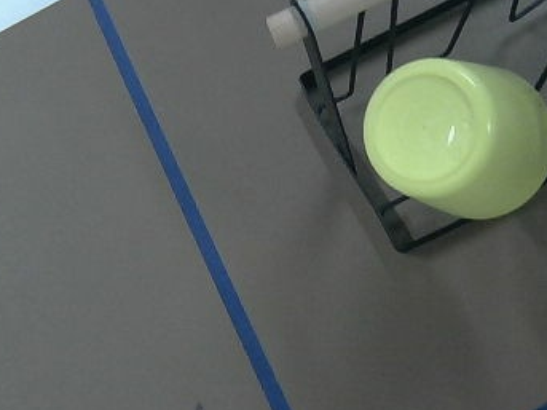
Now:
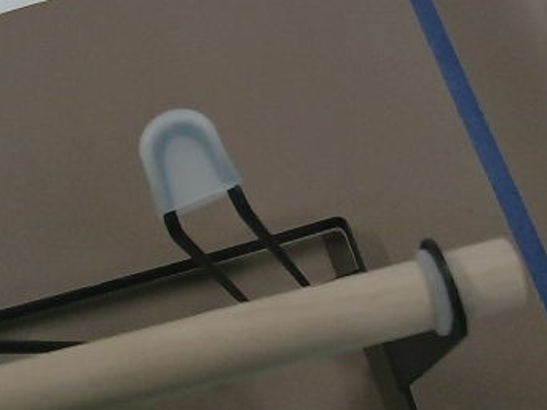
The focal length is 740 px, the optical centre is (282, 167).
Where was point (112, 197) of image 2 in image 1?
out of view
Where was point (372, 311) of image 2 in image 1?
out of view
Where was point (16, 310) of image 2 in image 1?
[402, 28]
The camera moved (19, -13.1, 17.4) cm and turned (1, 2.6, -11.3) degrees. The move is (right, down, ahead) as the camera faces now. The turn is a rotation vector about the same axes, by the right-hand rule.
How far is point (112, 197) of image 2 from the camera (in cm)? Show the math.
Same point in image 1: out of view, so can't triangulate
Depth ≈ 34.8 cm
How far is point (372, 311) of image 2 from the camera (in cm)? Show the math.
Same point in image 1: out of view, so can't triangulate
Depth ≈ 13.9 cm
